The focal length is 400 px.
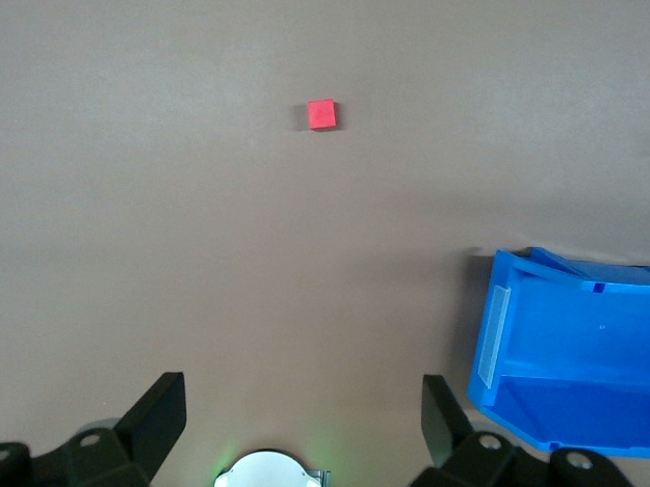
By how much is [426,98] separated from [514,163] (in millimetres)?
155

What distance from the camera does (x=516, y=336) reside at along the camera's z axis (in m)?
0.62

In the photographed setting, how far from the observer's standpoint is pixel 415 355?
63.2cm

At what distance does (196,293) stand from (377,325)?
28.4 cm

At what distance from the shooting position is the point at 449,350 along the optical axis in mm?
629

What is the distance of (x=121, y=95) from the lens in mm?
560

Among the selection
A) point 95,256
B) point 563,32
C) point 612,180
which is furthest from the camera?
point 95,256

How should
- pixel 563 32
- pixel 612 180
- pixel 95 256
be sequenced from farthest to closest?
pixel 95 256 > pixel 612 180 > pixel 563 32

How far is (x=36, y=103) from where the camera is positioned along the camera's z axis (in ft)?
1.86

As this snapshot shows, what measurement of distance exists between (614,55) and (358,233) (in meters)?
0.41

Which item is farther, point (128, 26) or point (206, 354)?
point (206, 354)

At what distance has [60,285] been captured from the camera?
2.050 feet

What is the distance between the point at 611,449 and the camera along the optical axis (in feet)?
1.65

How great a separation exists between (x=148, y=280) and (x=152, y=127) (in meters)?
0.23

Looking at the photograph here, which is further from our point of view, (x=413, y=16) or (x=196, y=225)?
(x=196, y=225)

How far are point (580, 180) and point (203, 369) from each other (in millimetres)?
639

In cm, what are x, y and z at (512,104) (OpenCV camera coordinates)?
(25.6, -19.1, 54.7)

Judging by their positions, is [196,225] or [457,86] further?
[196,225]

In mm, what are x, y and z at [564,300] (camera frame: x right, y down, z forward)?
(364, 87, 604)

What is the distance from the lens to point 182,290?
2.035 feet

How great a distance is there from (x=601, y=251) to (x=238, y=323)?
0.56m

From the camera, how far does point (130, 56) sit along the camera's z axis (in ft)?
1.80

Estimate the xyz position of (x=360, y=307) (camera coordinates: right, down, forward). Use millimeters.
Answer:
(54, 99, 618)
